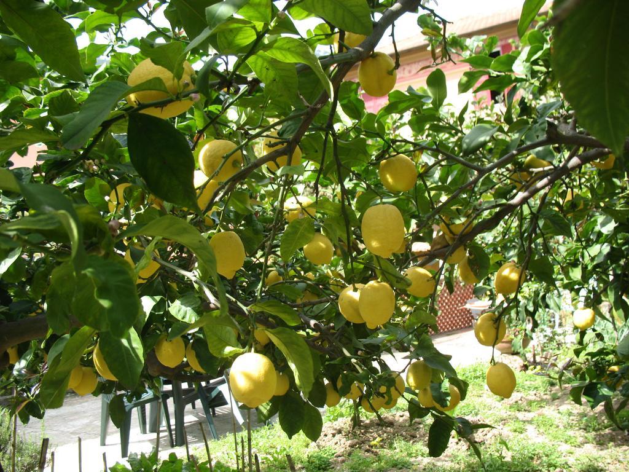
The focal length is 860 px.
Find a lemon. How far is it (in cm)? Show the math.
Location: (156, 95)
Edge pixels: (127, 79), (193, 102)
Size in pixels = √((193 − 127)² + (102 − 79)²) = 70 px
True size ≈ 8.8 cm
Distance from the camera = focal length × true size ÷ size in pixels = 860 × 8.8 ÷ 70 = 108.1 cm
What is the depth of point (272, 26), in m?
1.017
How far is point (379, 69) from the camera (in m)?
1.493
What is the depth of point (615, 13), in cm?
61.6
